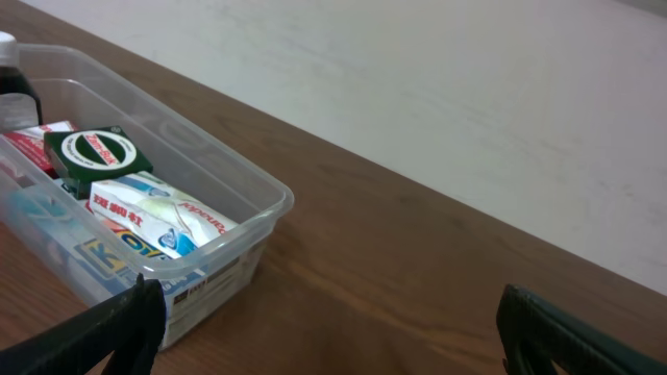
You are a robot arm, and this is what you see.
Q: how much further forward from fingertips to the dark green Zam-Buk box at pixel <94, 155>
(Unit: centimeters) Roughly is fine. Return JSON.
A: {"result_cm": 20}
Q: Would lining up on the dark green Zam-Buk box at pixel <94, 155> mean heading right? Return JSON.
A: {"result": false}
